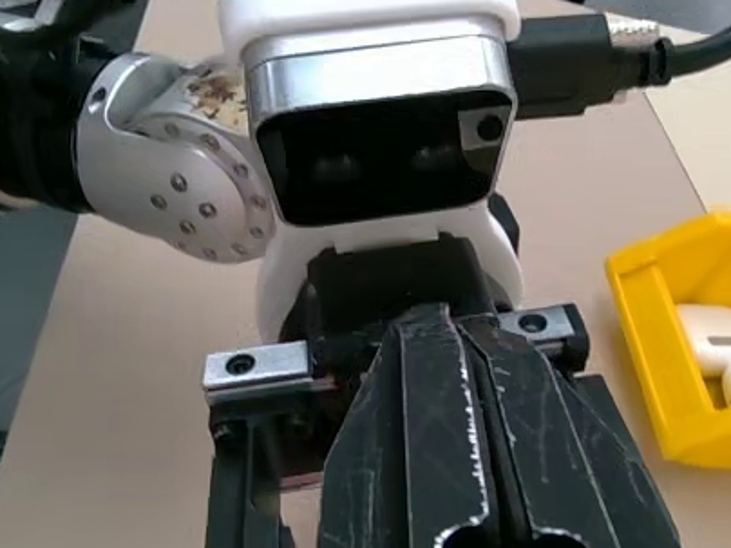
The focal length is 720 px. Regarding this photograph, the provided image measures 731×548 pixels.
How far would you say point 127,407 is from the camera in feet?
0.968

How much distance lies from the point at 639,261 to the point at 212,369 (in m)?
0.278

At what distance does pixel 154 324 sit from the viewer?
1.069 ft

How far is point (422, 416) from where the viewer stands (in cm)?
6.7

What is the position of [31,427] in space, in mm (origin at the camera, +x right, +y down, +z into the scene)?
(-130, 60, 282)

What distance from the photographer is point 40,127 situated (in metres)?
0.244

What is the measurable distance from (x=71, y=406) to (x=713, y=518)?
281 mm

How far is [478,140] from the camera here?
0.114 metres

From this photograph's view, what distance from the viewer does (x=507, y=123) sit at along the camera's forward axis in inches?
4.41

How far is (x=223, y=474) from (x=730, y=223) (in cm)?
30.6

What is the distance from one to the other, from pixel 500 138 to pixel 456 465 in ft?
0.218

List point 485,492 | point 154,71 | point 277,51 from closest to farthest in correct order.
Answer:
point 485,492 < point 277,51 < point 154,71

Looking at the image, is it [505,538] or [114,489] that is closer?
[505,538]

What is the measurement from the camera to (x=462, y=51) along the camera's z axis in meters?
0.105

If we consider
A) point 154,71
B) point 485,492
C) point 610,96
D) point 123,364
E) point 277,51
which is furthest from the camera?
point 123,364

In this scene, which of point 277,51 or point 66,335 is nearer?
point 277,51

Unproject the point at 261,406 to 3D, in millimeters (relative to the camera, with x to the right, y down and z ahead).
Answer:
(-20, 25, 136)

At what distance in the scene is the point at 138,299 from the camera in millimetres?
334

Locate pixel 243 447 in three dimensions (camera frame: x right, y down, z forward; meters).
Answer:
(-0.023, 0.032, 0.133)

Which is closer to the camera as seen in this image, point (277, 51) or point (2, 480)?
point (277, 51)

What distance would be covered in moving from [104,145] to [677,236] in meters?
0.270

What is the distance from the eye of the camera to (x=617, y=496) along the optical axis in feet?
0.206

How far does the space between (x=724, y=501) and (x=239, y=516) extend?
27.5 centimetres
